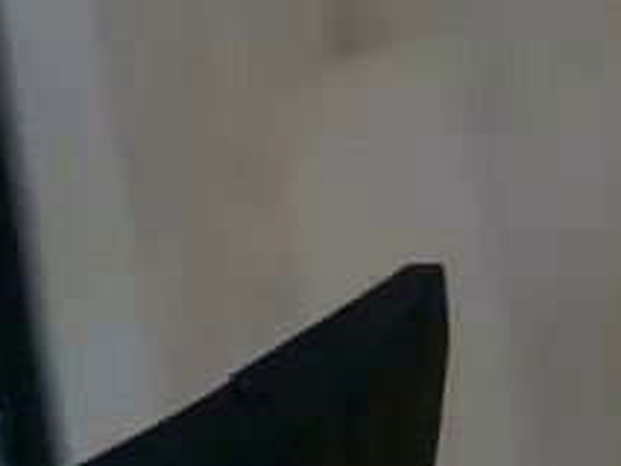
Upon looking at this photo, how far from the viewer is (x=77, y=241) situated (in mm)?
238

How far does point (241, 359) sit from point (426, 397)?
119 millimetres

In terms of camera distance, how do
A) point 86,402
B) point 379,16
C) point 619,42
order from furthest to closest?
point 86,402, point 379,16, point 619,42

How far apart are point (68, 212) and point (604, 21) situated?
0.442 ft

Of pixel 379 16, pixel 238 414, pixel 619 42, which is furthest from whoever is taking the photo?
pixel 379 16

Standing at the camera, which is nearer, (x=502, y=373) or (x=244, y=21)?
(x=502, y=373)

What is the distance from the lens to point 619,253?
0.159 meters

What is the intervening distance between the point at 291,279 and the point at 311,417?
0.420 feet

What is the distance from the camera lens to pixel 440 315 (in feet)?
0.322

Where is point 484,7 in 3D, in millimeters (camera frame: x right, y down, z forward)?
(32, -42, 173)

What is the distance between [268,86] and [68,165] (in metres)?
0.059

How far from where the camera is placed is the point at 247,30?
20.7cm

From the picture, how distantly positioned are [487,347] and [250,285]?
0.183 ft

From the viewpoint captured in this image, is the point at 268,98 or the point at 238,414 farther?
the point at 268,98

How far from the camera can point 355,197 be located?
191 mm

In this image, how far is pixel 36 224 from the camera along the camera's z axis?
245 millimetres

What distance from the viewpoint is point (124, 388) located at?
0.229m

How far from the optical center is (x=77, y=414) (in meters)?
0.238

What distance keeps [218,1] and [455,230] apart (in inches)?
2.97

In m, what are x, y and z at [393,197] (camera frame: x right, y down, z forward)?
(0.016, -0.007, 0.186)

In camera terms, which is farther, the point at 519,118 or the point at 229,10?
the point at 229,10

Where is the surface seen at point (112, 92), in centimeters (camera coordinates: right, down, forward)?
(-4.3, -3.2, 23.1)

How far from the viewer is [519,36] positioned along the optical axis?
169mm
